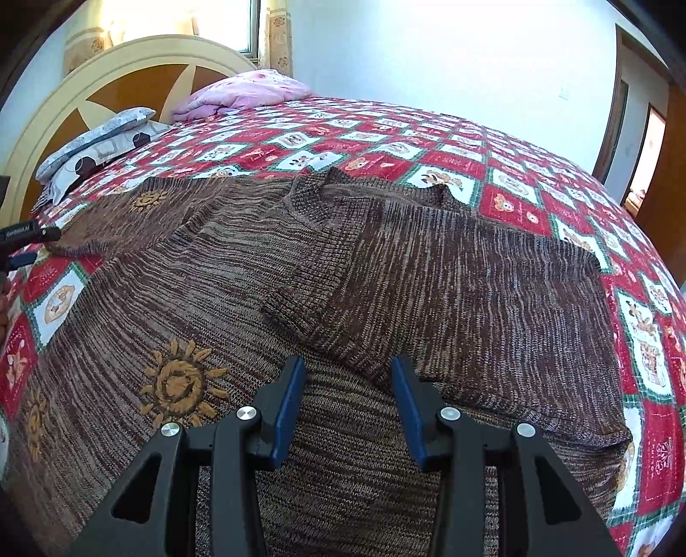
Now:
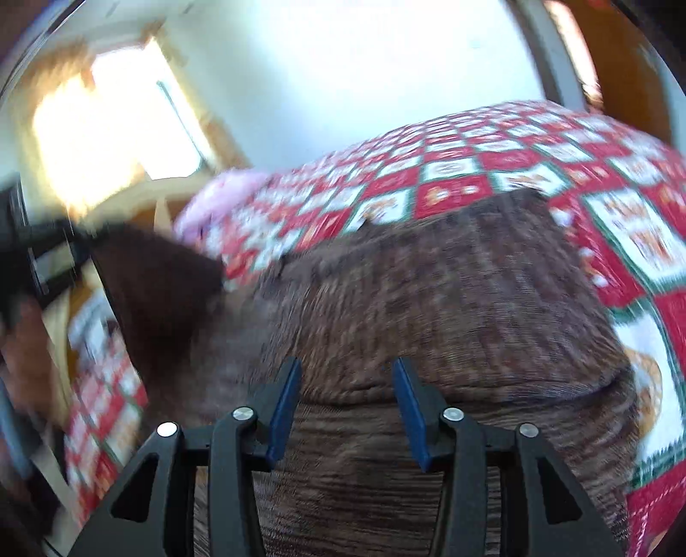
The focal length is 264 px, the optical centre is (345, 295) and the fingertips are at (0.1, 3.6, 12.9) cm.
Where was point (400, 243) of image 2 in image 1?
[478, 232]
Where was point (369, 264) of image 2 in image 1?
[441, 235]
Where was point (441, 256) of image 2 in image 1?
[515, 269]
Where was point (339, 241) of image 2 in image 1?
[399, 189]
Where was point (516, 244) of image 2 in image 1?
[575, 296]
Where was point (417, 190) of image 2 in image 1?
[484, 187]
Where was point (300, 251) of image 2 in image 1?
[345, 176]
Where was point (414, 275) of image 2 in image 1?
[490, 273]
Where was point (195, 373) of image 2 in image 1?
[175, 258]
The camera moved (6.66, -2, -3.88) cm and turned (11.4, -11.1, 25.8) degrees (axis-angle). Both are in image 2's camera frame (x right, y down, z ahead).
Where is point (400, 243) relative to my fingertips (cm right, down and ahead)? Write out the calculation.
In image 1: (478, 232)
Lens distortion: too large to triangulate
Depth ≈ 21.1 cm
Right of the camera ≈ 4.5 cm
Down from the camera ≈ -4.3 cm
Offset = (right, down, depth) − fingertips = (4.5, -4.3, 21.1) − (0.1, 3.6, 12.9) = (4.4, -7.9, 8.2) cm
Would the fingertips close on that exact spot? no
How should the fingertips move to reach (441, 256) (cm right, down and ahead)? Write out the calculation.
In image 1: (515, 269)
Lens distortion: too large to triangulate
Depth ≈ 17.8 cm
Right of the camera ≈ 6.9 cm
Down from the camera ≈ -2.7 cm
Offset = (right, down, depth) − fingertips = (6.9, -2.7, 17.8) − (0.1, 3.6, 12.9) = (6.8, -6.3, 4.9) cm
Would the fingertips close on that exact spot? no
